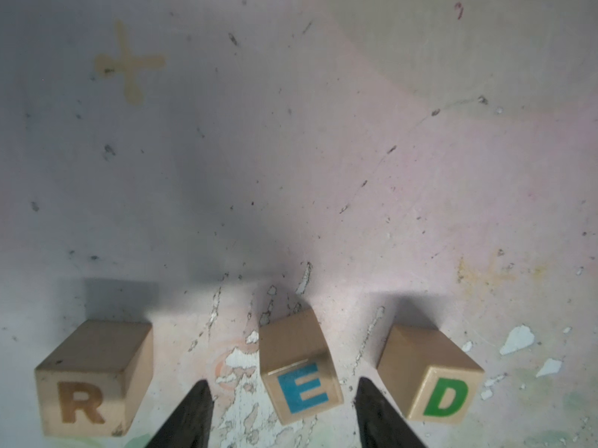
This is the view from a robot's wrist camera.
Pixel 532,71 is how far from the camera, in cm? About 11.3 cm
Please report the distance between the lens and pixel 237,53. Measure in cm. About 9.3 cm
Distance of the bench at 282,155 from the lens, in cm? About 10.3 cm
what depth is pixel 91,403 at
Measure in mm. About 86 mm
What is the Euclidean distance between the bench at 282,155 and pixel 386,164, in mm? About 45 mm
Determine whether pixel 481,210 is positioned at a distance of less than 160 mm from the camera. Yes
